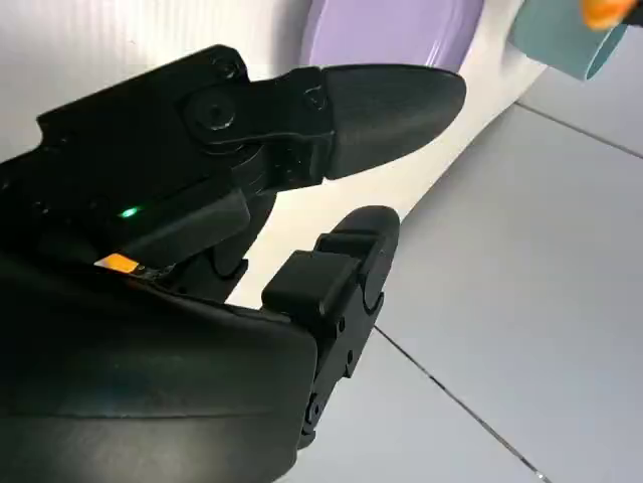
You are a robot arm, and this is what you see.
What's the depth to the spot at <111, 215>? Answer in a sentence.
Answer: The depth is 5.8 cm.
